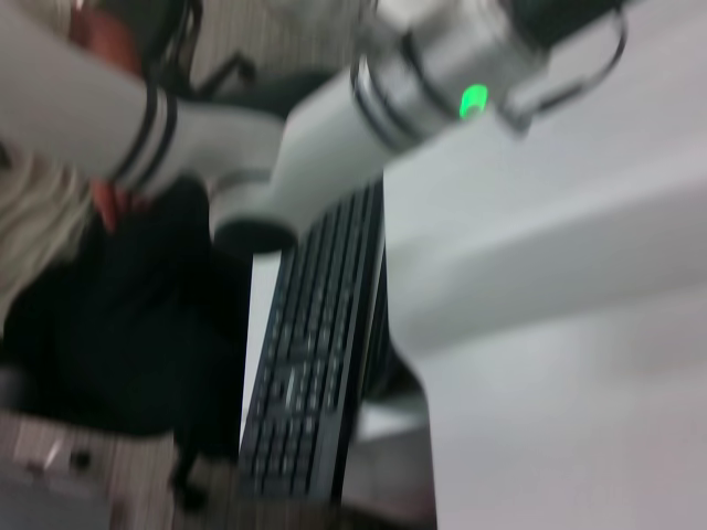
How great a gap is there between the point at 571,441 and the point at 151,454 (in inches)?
53.44

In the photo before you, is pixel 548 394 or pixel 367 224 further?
pixel 367 224

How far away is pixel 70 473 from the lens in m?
1.62

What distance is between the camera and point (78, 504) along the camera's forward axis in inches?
58.14

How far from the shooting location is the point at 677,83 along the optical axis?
1.266 ft

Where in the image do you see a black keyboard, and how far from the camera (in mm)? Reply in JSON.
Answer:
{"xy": [304, 353], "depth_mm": 458}

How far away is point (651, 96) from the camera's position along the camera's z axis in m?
0.39

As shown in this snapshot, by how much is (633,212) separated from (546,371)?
0.10 metres

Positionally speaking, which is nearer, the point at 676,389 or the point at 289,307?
the point at 676,389

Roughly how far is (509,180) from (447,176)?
4.7 cm

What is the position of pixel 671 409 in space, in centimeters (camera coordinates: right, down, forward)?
(14.0, 6.4, 30.4)

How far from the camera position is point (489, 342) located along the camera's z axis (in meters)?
0.37

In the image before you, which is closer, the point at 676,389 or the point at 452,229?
the point at 676,389

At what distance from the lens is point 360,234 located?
18.55 inches

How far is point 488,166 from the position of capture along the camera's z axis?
17.15 inches

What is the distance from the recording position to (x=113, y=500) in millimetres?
1512

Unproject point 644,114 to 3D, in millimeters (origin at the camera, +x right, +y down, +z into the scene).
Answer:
(163, -88, 388)

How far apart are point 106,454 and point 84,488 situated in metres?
0.09
